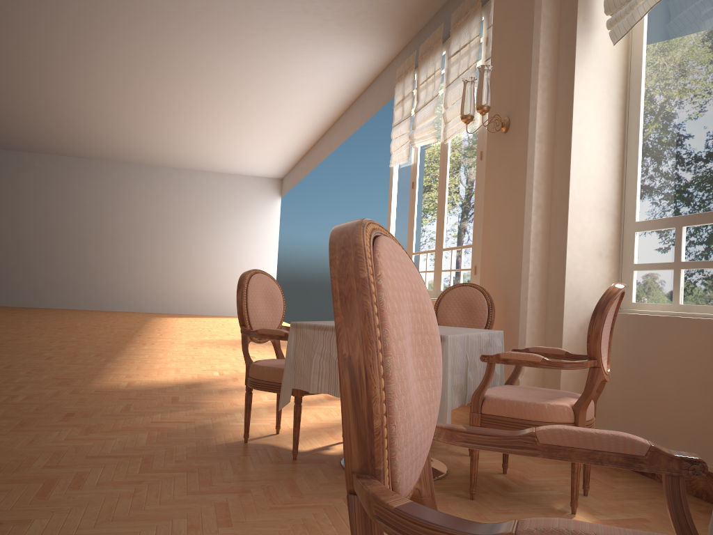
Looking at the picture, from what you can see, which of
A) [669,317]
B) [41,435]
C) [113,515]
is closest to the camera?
[113,515]

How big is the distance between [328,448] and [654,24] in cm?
294

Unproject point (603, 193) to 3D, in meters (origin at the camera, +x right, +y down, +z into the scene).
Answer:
(1.42, -0.47, 3.55)

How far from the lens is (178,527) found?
2.09 metres

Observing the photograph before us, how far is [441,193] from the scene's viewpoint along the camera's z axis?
6.18 metres

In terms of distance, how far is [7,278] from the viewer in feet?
51.9

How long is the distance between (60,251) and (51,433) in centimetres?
1436

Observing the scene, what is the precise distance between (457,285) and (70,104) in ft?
32.9

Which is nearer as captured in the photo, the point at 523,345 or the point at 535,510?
the point at 535,510

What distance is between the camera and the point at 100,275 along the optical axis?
16.4 metres

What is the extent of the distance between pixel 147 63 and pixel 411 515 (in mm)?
9510

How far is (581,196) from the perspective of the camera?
351 centimetres

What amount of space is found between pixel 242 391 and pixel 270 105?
23.0 feet

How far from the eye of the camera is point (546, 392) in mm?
2755

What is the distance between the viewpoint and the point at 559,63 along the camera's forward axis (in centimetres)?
367

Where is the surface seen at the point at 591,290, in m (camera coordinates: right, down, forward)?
(1.34, 0.09, 3.52)

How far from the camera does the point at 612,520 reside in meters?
2.41

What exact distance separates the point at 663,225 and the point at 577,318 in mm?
671

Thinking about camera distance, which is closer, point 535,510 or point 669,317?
point 535,510

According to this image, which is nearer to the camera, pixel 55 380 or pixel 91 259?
pixel 55 380

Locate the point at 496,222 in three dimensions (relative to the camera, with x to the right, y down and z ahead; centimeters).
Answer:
(90, -34, 398)

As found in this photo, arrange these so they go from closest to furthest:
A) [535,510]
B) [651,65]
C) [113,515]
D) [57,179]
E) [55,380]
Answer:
1. [113,515]
2. [535,510]
3. [651,65]
4. [55,380]
5. [57,179]

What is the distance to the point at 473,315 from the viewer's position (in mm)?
3726
